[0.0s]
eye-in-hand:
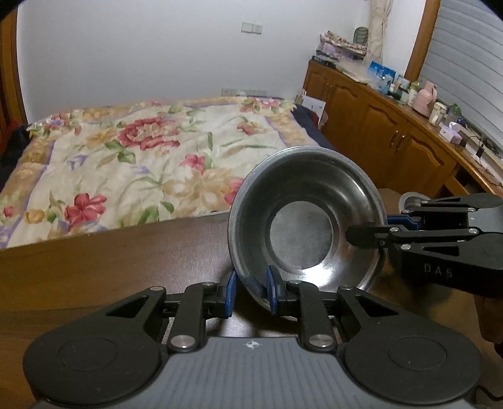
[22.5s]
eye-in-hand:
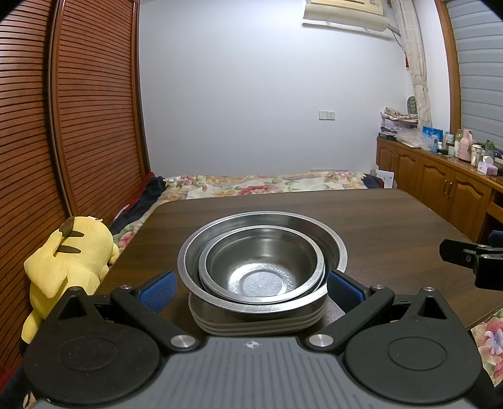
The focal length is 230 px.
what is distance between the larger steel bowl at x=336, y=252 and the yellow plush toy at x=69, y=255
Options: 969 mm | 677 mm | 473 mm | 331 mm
677 mm
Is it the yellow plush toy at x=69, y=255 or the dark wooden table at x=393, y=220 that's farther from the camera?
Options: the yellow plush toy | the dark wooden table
the yellow plush toy
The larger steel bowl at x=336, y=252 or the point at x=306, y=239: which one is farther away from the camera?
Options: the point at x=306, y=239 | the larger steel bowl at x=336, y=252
the point at x=306, y=239
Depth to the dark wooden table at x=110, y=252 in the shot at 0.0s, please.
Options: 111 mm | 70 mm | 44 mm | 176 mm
176 mm
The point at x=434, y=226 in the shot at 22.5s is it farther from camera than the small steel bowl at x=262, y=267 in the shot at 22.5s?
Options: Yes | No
Yes
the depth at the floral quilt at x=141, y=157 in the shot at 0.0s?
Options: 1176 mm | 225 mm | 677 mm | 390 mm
677 mm
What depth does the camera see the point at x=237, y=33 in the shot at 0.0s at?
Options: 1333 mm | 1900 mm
1333 mm
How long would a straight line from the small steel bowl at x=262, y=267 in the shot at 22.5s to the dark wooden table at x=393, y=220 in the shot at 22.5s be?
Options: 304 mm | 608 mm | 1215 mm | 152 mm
304 mm
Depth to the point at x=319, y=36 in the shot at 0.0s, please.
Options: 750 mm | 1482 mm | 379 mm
1482 mm
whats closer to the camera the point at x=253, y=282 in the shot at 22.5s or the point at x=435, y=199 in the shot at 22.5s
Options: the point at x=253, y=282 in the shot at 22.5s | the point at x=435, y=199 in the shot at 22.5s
the point at x=253, y=282 in the shot at 22.5s
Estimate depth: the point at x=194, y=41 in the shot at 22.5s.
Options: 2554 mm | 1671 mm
1671 mm
